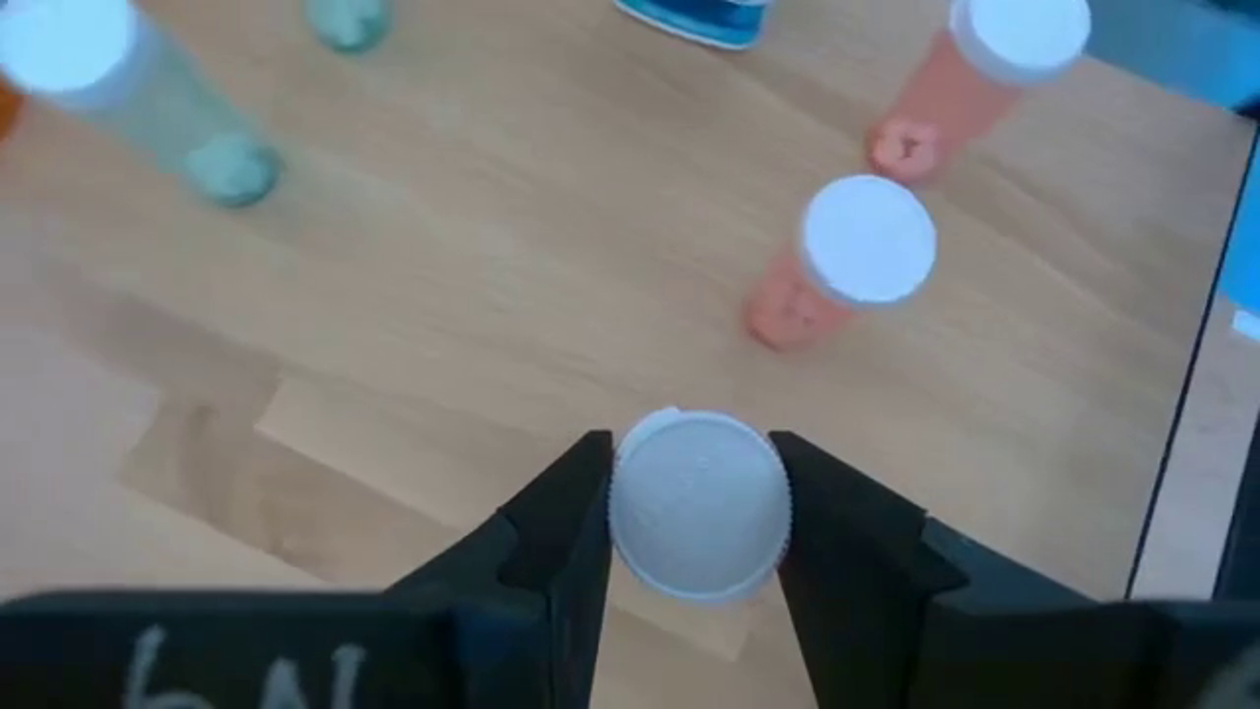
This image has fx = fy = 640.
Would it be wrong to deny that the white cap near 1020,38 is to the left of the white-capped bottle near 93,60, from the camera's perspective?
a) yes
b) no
b
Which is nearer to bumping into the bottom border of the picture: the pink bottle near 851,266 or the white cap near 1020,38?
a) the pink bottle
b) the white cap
a
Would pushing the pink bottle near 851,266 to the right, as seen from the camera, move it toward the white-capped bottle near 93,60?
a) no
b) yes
a
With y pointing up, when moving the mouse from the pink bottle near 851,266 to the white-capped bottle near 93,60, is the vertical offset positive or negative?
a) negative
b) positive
b
